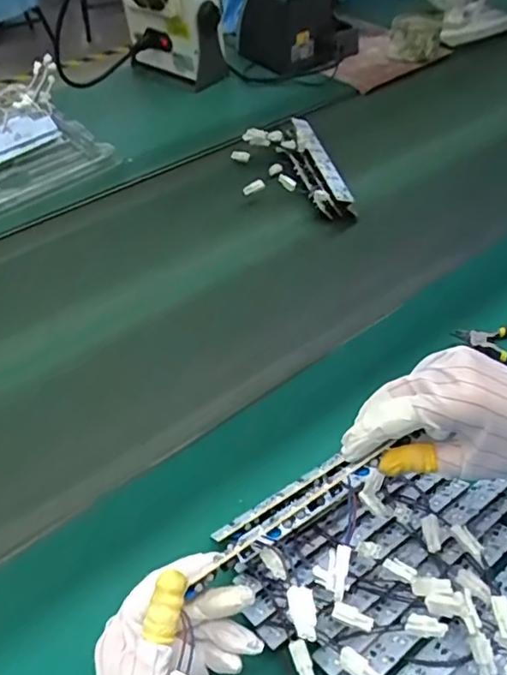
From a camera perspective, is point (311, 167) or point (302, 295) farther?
point (311, 167)

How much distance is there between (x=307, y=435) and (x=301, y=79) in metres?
0.77

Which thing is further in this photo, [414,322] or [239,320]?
[239,320]

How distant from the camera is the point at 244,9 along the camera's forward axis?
1.00m

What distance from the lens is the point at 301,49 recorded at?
978mm

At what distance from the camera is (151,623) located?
302mm

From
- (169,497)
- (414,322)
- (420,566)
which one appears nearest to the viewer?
(420,566)

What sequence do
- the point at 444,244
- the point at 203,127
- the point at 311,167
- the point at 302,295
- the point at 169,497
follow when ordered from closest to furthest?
the point at 169,497 → the point at 302,295 → the point at 311,167 → the point at 444,244 → the point at 203,127

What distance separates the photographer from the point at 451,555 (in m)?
0.40

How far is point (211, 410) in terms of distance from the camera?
20.13 inches

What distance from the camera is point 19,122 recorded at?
83.7 centimetres

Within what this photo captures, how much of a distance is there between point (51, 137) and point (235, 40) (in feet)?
1.63

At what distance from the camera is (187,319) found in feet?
2.31

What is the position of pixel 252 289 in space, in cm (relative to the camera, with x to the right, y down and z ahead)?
(-0.1, -5.7, 66.1)

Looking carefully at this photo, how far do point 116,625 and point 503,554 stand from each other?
27.2cm

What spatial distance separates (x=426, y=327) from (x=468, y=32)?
0.86 meters

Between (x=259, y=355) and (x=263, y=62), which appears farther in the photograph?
(x=263, y=62)

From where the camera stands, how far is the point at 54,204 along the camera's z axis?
0.75 metres

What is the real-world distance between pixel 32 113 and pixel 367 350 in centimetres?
66.8

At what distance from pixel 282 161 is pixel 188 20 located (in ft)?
1.11

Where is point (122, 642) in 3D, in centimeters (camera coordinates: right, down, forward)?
(-7.6, 17.7, 31.9)

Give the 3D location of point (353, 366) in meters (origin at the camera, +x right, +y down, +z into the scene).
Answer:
(0.092, 0.026, 0.504)

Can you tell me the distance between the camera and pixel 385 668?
1.158 ft
